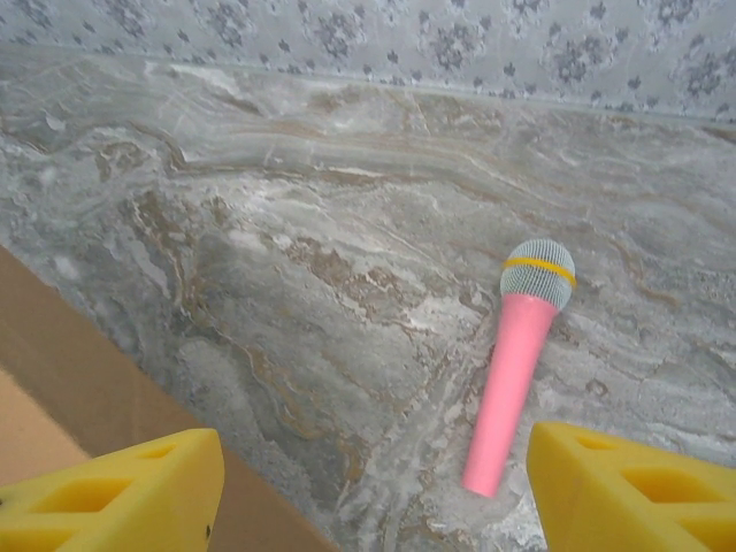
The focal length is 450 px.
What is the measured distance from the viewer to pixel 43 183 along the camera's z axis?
0.424 metres

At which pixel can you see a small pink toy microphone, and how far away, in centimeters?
(518, 362), 29.6 centimeters

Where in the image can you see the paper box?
(69, 409)

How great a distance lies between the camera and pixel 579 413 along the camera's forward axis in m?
0.309

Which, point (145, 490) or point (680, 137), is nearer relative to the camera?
point (145, 490)

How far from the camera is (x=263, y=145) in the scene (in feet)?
1.411

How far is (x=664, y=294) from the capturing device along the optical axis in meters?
0.343

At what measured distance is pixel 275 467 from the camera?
1.000 feet

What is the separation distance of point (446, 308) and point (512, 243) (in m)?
0.081

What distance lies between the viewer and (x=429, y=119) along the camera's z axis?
43.3 cm

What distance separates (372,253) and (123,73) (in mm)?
357

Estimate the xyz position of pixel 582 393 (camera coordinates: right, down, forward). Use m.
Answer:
(0.150, 0.083, 0.315)

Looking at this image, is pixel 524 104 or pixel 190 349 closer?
pixel 190 349

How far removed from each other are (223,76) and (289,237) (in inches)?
8.63

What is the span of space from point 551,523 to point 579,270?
0.307 metres

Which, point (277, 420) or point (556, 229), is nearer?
point (277, 420)

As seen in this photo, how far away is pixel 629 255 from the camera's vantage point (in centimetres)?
35.9

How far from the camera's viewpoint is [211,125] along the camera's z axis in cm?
44.5

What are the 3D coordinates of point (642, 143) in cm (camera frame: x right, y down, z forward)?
(25.0, -12.2, 40.8)
